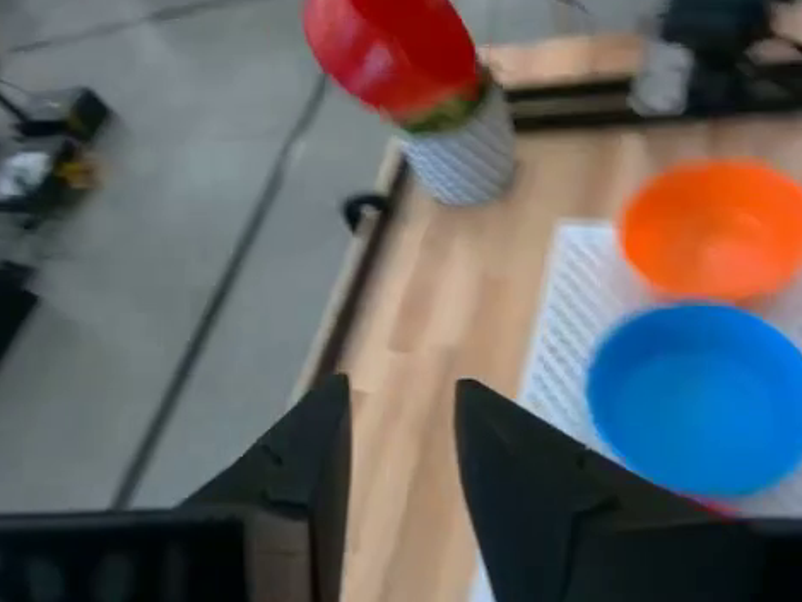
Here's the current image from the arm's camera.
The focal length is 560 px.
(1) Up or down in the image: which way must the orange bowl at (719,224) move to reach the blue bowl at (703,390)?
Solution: Down.
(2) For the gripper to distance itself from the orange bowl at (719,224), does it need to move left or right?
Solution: Left.
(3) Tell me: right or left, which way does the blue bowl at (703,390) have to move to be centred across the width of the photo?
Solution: Left.
